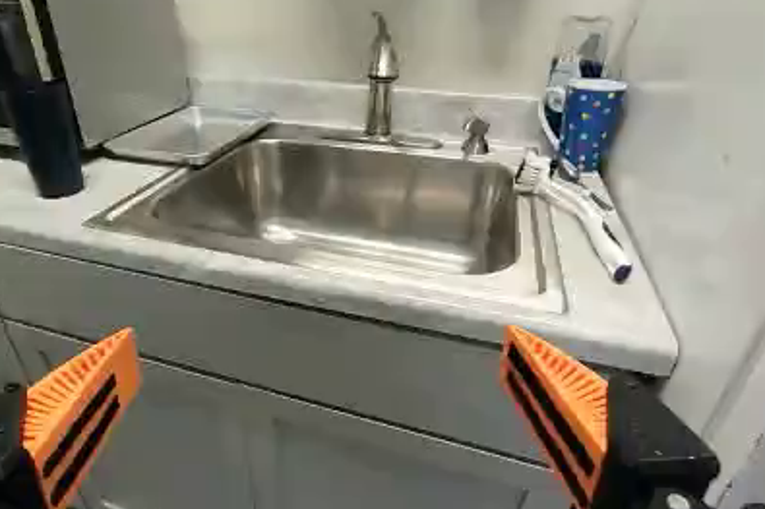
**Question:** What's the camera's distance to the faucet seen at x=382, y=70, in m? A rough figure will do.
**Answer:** 0.90 m

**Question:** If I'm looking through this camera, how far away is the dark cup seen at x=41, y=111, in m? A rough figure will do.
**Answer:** 0.66 m

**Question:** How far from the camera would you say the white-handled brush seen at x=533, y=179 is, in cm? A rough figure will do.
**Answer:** 71 cm

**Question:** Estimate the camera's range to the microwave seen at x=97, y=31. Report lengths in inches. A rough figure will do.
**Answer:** 32 in

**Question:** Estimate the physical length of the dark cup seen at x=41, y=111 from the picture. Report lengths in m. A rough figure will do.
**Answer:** 0.17 m

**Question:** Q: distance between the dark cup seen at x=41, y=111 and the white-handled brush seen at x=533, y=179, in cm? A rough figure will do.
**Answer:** 74 cm

